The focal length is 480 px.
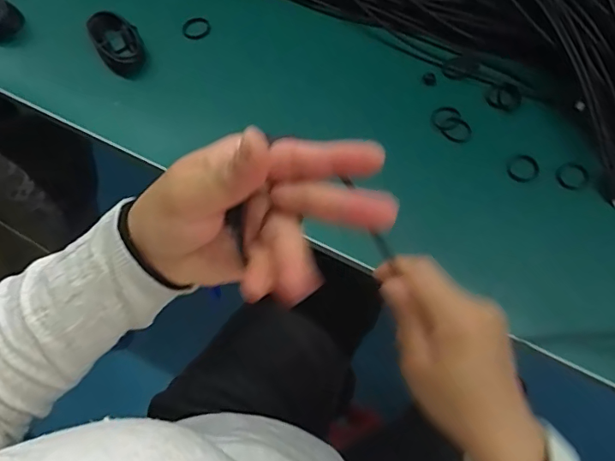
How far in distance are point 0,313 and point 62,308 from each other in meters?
0.047

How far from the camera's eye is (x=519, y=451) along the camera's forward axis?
0.268 metres

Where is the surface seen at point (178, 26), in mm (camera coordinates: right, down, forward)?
(-134, -212, 499)

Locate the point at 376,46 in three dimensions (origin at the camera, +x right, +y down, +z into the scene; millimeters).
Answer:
(70, -185, 484)

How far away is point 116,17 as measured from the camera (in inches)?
19.22

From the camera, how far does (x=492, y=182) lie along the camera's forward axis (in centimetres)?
42.8

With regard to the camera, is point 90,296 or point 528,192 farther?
point 528,192

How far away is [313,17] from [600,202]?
1.070ft

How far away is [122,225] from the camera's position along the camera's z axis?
0.269 metres

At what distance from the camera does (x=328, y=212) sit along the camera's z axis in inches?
9.07

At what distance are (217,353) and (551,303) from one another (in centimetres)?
34.0

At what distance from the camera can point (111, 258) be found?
0.274 metres

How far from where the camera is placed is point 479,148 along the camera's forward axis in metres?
0.441

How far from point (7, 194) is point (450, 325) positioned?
0.561 meters

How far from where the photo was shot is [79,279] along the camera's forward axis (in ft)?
0.920

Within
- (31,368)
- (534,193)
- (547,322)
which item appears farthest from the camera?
(534,193)

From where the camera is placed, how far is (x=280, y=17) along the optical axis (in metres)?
0.493

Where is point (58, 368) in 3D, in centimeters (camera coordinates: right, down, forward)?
(-15.9, 8.8, 30.8)

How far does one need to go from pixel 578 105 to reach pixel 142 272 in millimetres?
407

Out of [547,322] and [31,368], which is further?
[547,322]

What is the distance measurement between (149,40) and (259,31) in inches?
4.55

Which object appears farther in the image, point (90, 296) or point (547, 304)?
point (547, 304)

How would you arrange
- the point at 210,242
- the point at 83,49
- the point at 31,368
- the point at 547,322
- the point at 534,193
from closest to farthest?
the point at 210,242
the point at 31,368
the point at 547,322
the point at 534,193
the point at 83,49
